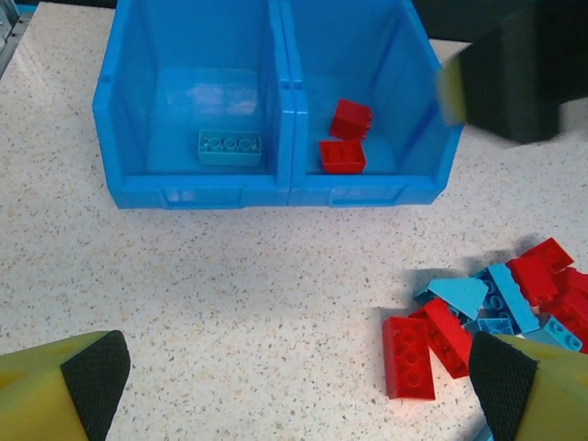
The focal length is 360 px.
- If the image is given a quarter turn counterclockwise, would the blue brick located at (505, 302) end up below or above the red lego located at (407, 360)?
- above
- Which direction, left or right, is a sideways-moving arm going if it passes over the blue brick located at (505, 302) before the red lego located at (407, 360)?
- left
